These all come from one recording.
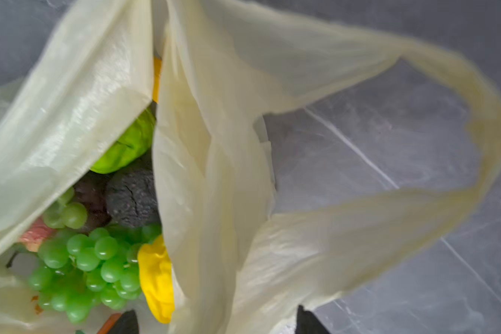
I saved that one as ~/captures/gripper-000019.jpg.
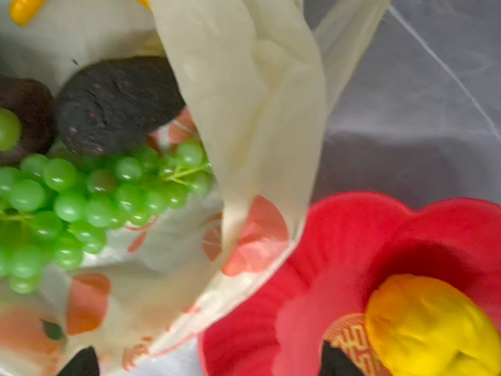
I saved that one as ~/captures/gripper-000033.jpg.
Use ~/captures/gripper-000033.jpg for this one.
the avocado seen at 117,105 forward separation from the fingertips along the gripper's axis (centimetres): 12.4
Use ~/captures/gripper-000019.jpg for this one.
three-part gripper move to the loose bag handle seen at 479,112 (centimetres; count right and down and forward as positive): 19.6, -4.7, 12.1
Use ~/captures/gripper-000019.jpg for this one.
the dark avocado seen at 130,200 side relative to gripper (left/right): left
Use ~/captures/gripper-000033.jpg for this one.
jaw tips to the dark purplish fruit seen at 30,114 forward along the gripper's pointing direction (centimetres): 12.7
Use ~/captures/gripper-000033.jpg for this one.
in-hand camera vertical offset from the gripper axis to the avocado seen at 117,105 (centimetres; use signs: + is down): -4.5
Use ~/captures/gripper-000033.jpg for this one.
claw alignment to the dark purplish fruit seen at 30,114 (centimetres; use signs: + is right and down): -10.5, -3.9
